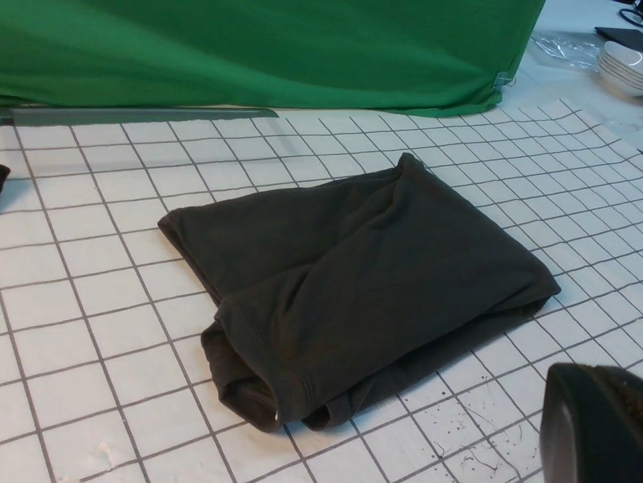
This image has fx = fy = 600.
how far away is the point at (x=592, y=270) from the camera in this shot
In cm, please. The camera is 66 cm from the point at (x=592, y=270).
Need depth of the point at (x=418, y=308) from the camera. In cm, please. Looks like 48 cm.
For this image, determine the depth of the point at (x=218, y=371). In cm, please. I'd estimate 42 cm.
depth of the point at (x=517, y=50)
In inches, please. Somewhere near 34 in.
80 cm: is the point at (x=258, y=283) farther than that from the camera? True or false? false
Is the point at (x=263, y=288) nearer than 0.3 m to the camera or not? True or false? false
